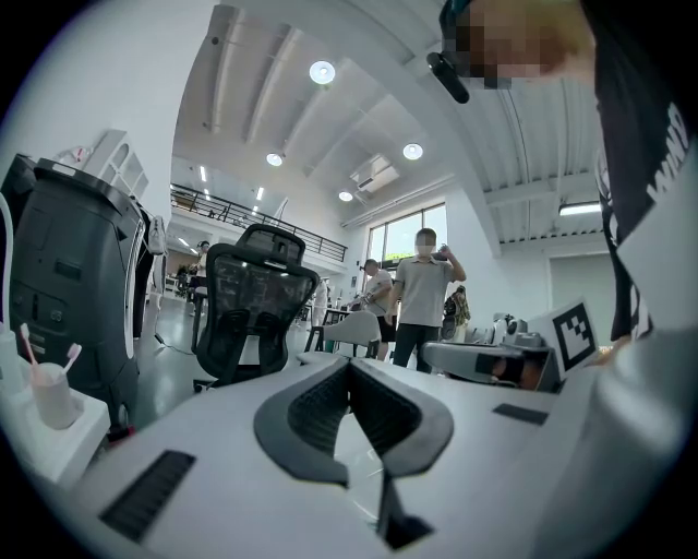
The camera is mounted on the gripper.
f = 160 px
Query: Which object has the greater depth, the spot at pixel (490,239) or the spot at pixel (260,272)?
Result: the spot at pixel (490,239)
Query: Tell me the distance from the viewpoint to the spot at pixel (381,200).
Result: approximately 5527 millimetres
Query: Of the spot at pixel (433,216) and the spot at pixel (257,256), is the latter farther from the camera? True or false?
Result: false
